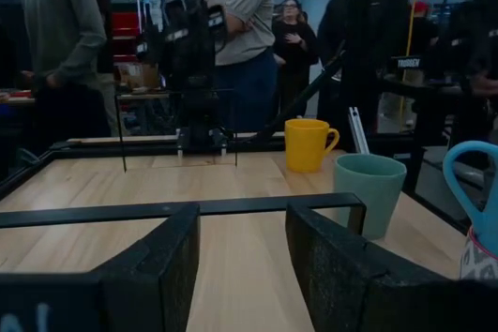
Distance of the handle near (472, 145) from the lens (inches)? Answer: Approximately 8.9 inches
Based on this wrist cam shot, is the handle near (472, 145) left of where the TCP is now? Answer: No
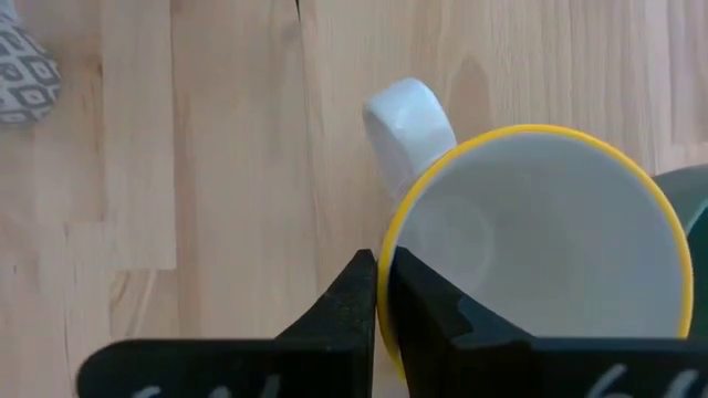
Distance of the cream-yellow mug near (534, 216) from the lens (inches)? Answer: Approximately 4.3 inches
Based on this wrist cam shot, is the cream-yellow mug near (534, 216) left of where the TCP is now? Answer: No
